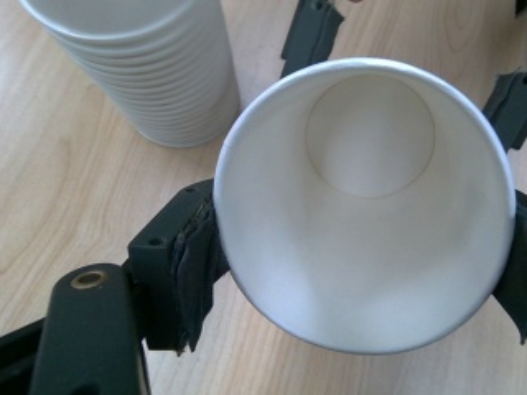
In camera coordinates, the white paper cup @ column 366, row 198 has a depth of 16 cm.
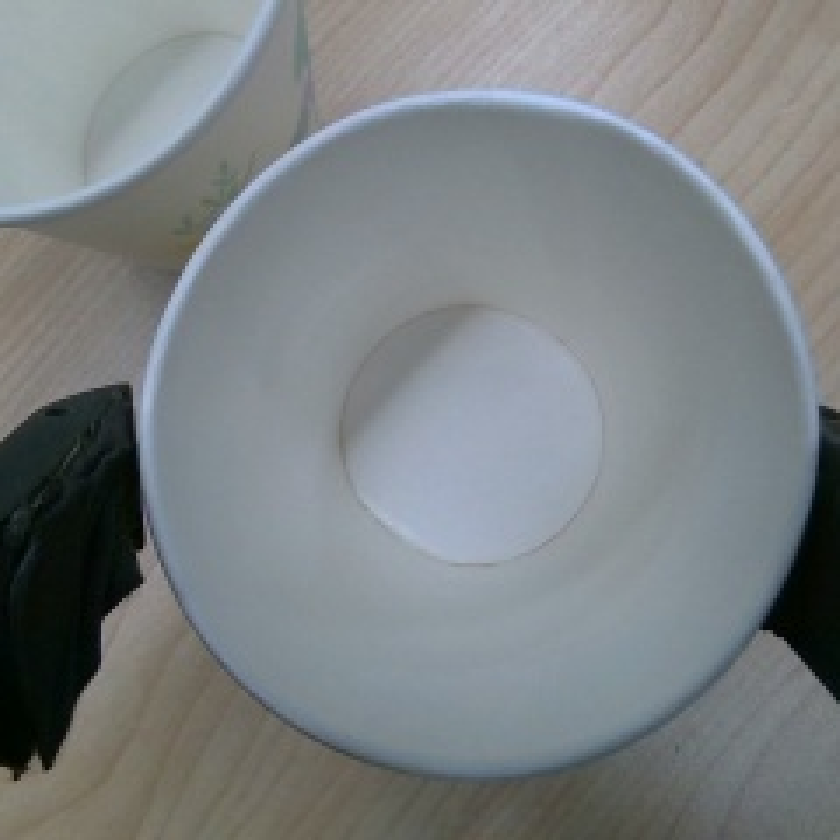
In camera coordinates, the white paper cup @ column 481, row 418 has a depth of 14 cm.
